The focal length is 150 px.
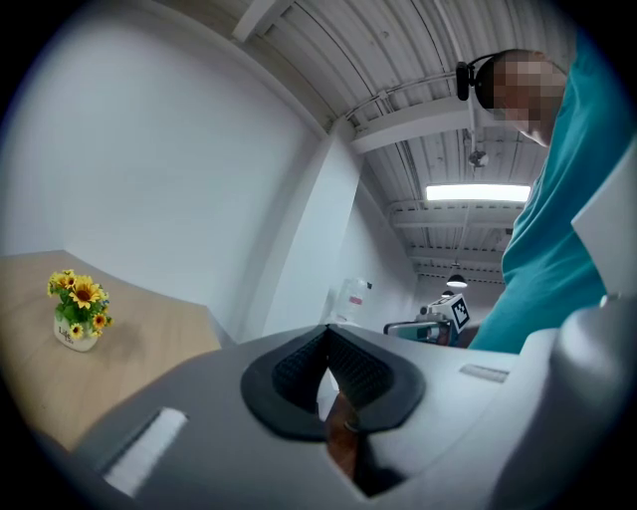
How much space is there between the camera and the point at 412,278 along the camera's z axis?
4.396 meters

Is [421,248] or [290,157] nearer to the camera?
[290,157]

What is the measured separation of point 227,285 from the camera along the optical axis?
0.904 m

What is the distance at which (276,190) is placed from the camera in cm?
112.3

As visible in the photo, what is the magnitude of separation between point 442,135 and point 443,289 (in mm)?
4195

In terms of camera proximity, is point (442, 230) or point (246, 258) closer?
point (246, 258)

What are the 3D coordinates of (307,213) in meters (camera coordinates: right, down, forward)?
(-0.106, -0.288, 1.064)

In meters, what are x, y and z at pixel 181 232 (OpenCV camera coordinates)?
(-0.816, -0.122, 0.687)

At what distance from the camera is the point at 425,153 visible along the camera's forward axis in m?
1.493

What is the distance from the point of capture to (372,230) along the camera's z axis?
229.1 cm

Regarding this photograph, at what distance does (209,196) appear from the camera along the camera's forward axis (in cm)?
78.6

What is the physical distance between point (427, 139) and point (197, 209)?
92.16 inches

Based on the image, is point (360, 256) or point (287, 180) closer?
point (287, 180)

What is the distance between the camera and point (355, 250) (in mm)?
1974

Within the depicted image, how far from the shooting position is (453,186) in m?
1.197

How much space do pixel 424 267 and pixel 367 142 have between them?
4245 mm

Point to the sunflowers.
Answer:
(77, 311)

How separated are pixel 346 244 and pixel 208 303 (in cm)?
150.9
